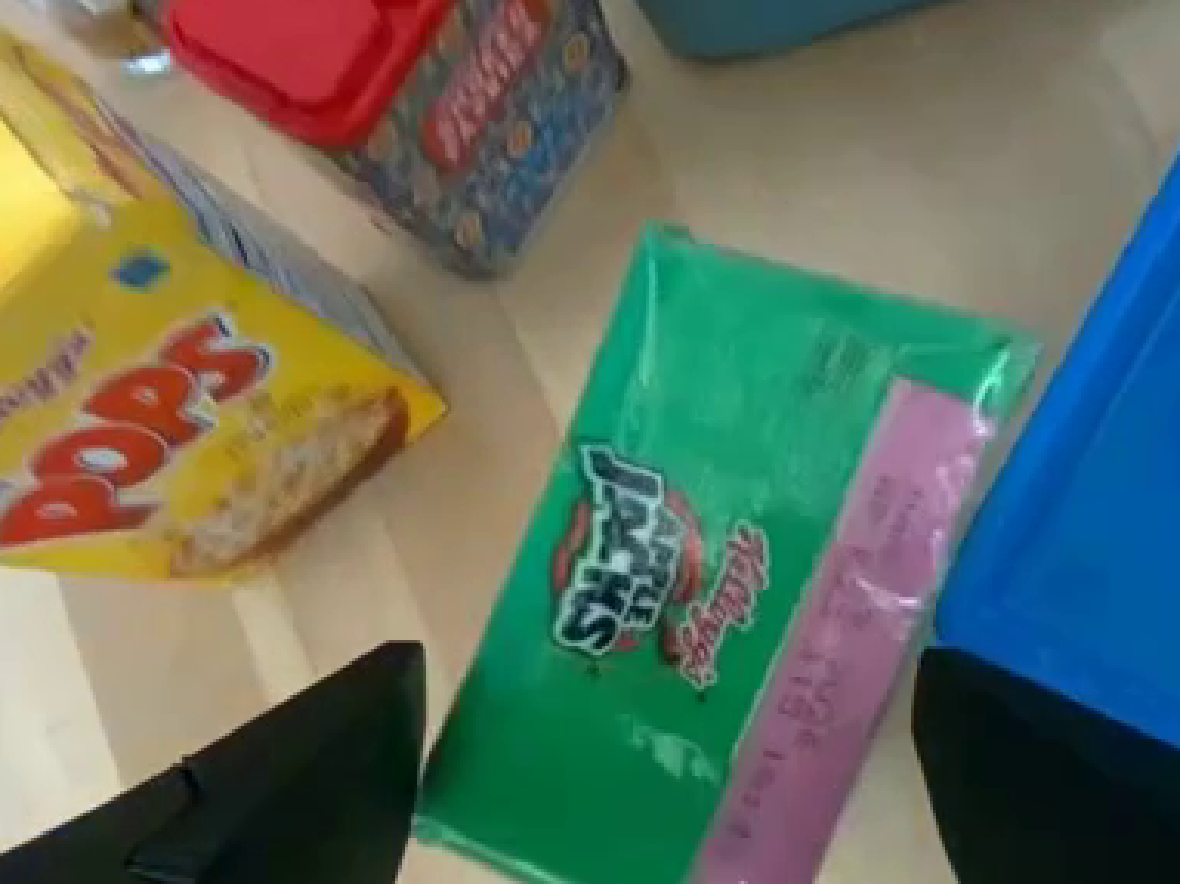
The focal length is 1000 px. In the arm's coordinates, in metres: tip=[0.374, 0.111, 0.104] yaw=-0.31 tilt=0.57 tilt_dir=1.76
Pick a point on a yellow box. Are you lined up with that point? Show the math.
Yellow box: pixel (4, 353)
Where the gripper would land: (667, 688)
Error right in the picture ~ -0.091 m
Error up in the picture ~ 0.044 m
Picture right, in the arm's axes = (cos(yaw), sin(yaw)) = (cos(-0.31), sin(-0.31)) = (0.952, -0.305)
Picture up, in the arm's axes = (-sin(yaw), cos(yaw)) = (0.305, 0.952)
Move = error right * picture right + error up * picture up = -0.091 * (0.952, -0.305) + 0.044 * (0.305, 0.952) = (-0.073, 0.070) m
Target = tip + move = (0.374, 0.111) + (-0.073, 0.070) = (0.301, 0.181) m
Distance to move = sqrt((-0.073)**2 + 0.070**2) = 0.101 m
Lined up (within 0.02 m)? 0.101 >= 0.02, so no
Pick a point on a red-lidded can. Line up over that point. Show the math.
Red-lidded can: pixel (424, 57)
Where the gripper would land: (667, 688)
Error right in the picture ~ -0.048 m
Error up in the picture ~ 0.105 m
Picture right, in the arm's axes = (cos(yaw), sin(yaw)) = (cos(-0.31), sin(-0.31)) = (0.952, -0.305)
Picture up, in the arm's axes = (-sin(yaw), cos(yaw)) = (0.305, 0.952)
Move = error right * picture right + error up * picture up = -0.048 * (0.952, -0.305) + 0.105 * (0.305, 0.952) = (-0.014, 0.115) m
Target = tip + move = (0.374, 0.111) + (-0.014, 0.115) = (0.360, 0.226) m
Distance to move = sqrt((-0.014)**2 + 0.115**2) = 0.116 m
Already lined up (within 0.02 m)? 0.116 >= 0.02, so no
